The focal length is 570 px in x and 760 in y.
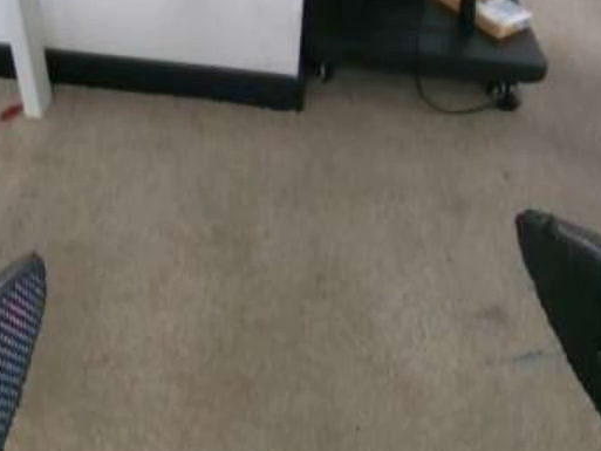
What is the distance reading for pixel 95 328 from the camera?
637 millimetres

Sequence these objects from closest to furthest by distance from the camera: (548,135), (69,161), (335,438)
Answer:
(335,438)
(69,161)
(548,135)

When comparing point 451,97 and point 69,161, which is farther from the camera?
point 451,97

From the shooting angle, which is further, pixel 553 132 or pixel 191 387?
pixel 553 132

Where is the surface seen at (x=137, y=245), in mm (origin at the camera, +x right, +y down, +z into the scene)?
(-210, 21, 727)

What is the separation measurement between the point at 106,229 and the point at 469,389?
469 millimetres

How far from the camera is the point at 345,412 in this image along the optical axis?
61.6cm

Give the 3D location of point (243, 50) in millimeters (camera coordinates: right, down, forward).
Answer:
(-91, -210, 914)

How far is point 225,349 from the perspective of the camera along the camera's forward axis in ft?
2.12

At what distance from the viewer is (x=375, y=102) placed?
1003 mm

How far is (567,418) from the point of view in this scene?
25.60 inches

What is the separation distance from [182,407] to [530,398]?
1.246 ft

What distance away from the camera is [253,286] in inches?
27.91

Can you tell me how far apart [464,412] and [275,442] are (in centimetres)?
20.7

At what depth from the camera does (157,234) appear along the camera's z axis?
0.74 m

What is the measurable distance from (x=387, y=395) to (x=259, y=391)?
0.455 feet

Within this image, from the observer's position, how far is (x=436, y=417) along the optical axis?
628 mm

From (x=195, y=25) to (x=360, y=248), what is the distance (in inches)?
14.84

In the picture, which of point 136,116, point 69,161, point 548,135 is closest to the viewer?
point 69,161

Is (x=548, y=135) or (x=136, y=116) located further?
(x=548, y=135)

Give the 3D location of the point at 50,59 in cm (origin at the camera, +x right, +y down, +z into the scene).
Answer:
(-41.4, -20.8, 90.7)

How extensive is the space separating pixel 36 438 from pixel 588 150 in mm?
893

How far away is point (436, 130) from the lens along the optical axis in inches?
38.28
